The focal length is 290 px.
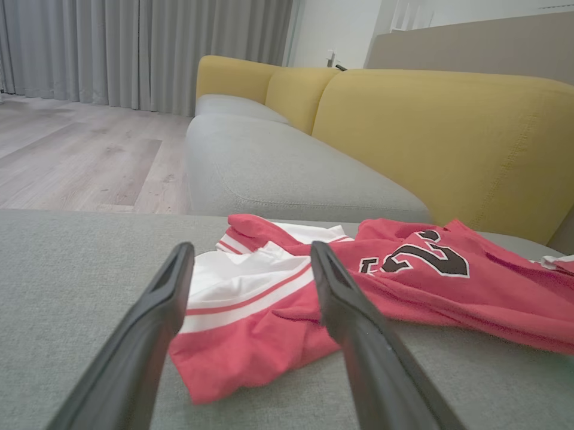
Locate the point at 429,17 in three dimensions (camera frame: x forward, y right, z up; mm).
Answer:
(1767, 805, 1122)

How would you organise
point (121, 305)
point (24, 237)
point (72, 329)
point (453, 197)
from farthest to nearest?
point (453, 197), point (24, 237), point (121, 305), point (72, 329)

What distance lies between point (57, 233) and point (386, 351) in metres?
0.354

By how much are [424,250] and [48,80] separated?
3.925 meters

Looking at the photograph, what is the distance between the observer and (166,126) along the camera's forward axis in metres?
2.665

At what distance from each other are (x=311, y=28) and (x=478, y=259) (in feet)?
9.762

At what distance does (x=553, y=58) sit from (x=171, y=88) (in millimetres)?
3271

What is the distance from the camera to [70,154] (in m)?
1.508

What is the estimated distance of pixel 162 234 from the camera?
32.6cm

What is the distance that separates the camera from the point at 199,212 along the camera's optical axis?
0.727 meters

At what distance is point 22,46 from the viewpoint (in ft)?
8.561

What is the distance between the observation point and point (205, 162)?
0.833 metres

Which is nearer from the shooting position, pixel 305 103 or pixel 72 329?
pixel 72 329

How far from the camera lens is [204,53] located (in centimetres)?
320.6

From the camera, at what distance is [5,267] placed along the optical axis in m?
0.226

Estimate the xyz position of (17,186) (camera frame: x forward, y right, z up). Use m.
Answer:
(1.072, -1.119, 0.123)

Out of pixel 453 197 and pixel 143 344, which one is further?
pixel 453 197

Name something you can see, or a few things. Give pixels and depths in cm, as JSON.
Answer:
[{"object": "yellow backrest", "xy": [454, 138], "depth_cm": 82.0}, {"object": "garment", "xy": [405, 280], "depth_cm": 26.8}]
